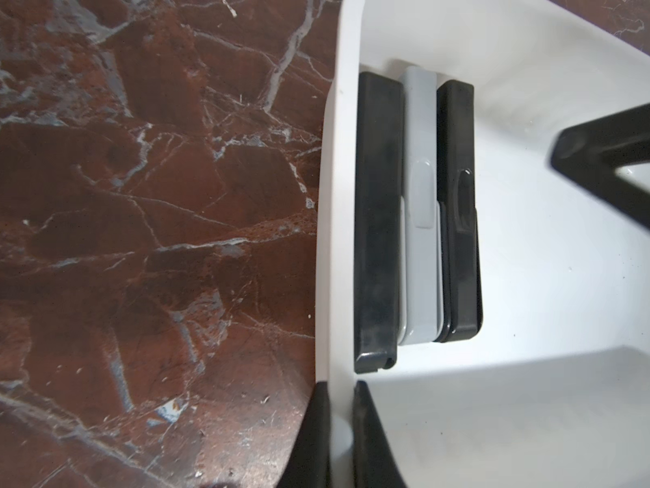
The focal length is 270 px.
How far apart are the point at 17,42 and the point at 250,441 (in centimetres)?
20.6

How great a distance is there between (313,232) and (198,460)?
0.122m

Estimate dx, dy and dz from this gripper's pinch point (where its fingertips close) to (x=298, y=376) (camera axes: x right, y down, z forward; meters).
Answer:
(-0.020, 0.020, 0.059)

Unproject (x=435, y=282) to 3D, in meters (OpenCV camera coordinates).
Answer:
(0.060, 0.019, 0.145)

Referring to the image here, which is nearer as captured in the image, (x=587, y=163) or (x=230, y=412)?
(x=587, y=163)

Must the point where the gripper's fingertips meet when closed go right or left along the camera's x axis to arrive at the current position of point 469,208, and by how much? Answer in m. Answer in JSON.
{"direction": "right", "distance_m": 0.077}

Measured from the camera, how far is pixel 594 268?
22.5 cm

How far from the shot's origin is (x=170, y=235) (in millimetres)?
142

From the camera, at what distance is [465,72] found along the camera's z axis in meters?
0.161

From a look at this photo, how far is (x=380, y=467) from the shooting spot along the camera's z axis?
6.0cm

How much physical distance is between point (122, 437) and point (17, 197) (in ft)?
0.360

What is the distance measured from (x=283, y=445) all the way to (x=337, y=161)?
14.3 centimetres

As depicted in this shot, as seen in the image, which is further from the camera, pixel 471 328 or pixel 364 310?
pixel 471 328

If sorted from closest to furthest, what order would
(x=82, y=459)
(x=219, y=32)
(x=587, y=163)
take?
(x=587, y=163) < (x=82, y=459) < (x=219, y=32)

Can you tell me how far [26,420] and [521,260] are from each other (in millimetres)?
293

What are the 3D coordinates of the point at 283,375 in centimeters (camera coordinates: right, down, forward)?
(-2.3, 6.8, 15.2)

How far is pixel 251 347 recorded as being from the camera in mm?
149

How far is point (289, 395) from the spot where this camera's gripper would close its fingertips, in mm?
69

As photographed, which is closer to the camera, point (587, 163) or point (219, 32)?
point (587, 163)

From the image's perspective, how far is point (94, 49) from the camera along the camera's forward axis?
13.7 centimetres

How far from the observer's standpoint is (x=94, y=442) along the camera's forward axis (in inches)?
5.04

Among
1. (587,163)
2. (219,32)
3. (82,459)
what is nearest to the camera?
(587,163)

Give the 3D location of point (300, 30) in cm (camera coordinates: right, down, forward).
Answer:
(-1.5, -12.3, 16.9)

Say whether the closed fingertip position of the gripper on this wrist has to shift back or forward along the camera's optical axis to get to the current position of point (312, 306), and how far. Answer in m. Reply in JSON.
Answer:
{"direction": "forward", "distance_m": 0.064}

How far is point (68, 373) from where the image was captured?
12.7cm

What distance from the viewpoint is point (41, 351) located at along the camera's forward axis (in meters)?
0.125

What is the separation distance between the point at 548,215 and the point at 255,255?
22.9 cm
